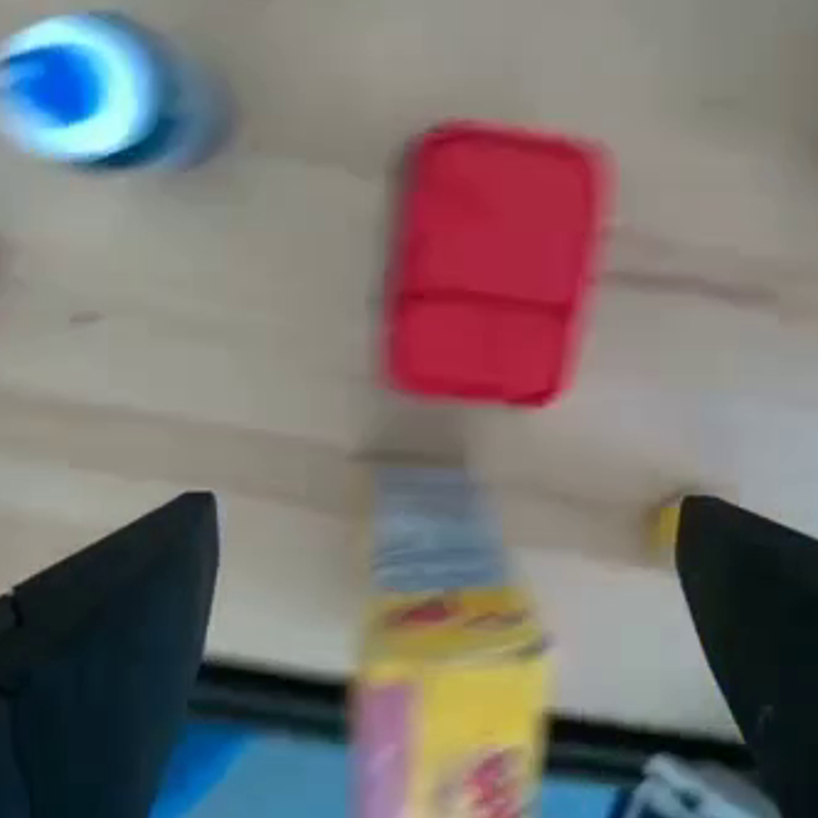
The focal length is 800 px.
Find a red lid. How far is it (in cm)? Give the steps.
Pixel: (501, 205)
Edges: (476, 397), (514, 131)
Size in the image = sqrt((514 - 476)**2 + (397 - 131)**2) = 269 px
True size ~ 6.3 cm
Depth = focal length * true size / size in the image = 800 * 6.3 / 269 = 18.7 cm
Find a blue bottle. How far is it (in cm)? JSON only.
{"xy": [107, 102], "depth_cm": 16.4}
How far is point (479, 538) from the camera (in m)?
0.220
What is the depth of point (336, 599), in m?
0.304
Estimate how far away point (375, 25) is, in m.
0.249
